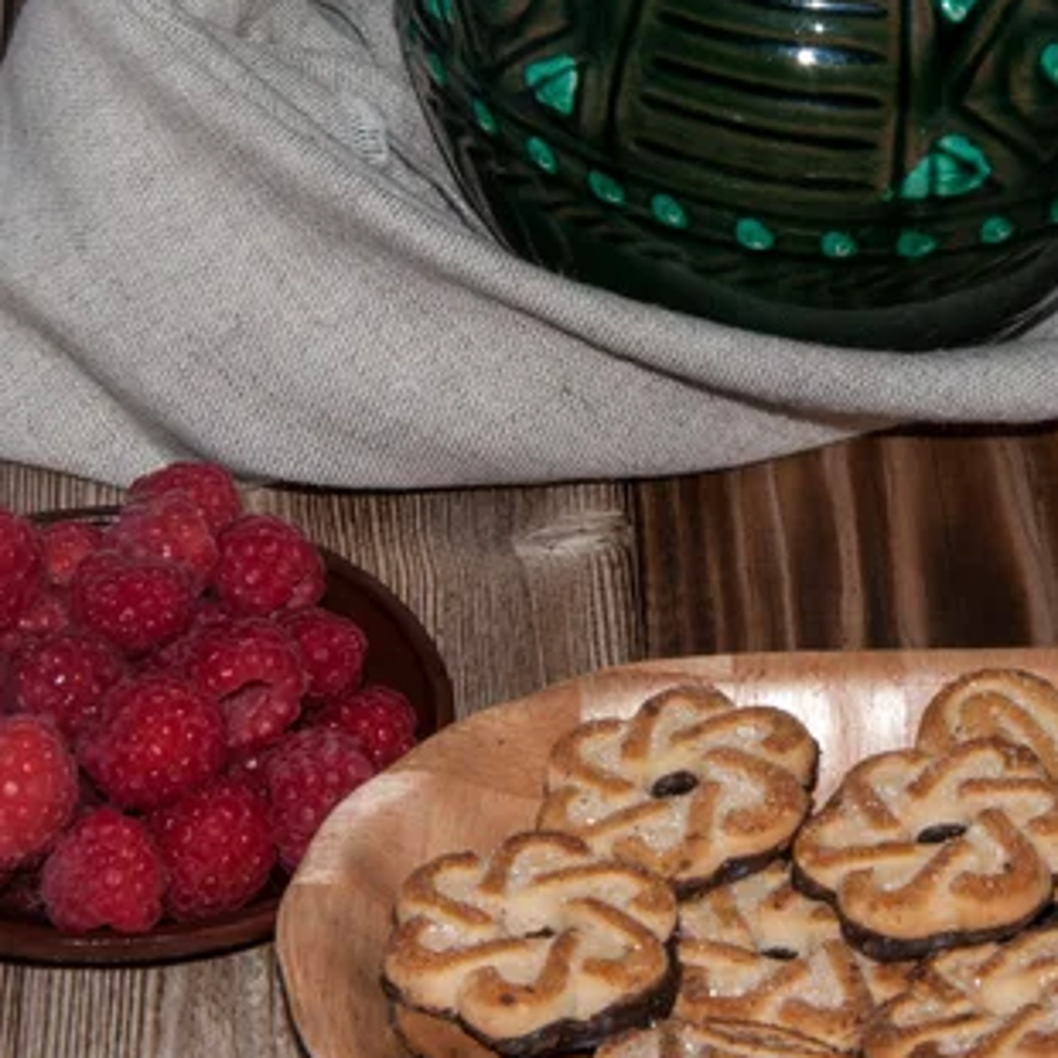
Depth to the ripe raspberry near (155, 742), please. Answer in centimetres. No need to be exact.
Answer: 80 centimeters
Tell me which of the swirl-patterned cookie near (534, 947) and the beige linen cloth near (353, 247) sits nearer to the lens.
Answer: the swirl-patterned cookie
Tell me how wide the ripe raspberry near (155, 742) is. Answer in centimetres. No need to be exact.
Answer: 2 centimeters
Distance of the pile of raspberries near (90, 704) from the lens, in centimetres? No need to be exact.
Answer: 82 centimeters
